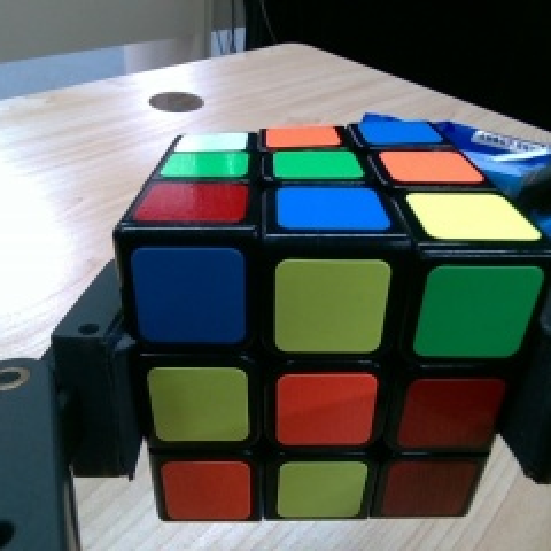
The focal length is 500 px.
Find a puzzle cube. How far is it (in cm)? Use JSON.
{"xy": [334, 315], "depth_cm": 6.7}
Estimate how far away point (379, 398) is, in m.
0.07
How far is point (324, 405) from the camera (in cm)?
7.5
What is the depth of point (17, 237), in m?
0.28
